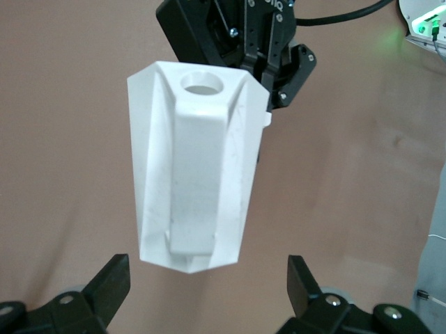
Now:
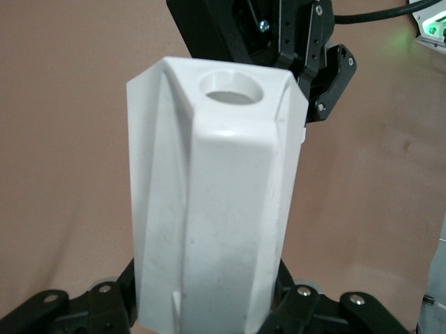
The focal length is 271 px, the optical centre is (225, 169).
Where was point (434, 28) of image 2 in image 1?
[423, 28]
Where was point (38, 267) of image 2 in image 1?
[39, 259]
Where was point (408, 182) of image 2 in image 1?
[399, 177]
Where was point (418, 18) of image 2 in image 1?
[408, 17]
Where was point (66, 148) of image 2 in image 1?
[66, 144]
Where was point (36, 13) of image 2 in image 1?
[36, 13]
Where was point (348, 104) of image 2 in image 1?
[340, 101]
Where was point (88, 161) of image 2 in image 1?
[88, 157]
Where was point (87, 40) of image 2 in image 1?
[86, 39]
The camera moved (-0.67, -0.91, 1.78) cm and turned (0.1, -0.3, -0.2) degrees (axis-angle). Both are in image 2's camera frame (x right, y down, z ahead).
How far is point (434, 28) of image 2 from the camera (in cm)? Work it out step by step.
In image 1: (423, 28)
Lens distortion: small
Corrected for the turn = (423, 28) rotated by (-0.1, 0.3, 0.2) degrees = (425, 29)
Disparity in x = 425 - 434 = -9 px, too small to triangulate
Depth ≈ 67.4 cm
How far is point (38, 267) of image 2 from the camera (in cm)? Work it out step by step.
In image 1: (39, 259)
Lens distortion: small
Corrected for the turn = (39, 259) rotated by (-0.1, 0.3, 0.2) degrees = (41, 259)
Disparity in y = 259 - 267 = -8 px, too small to triangulate
Depth ≈ 49.0 cm
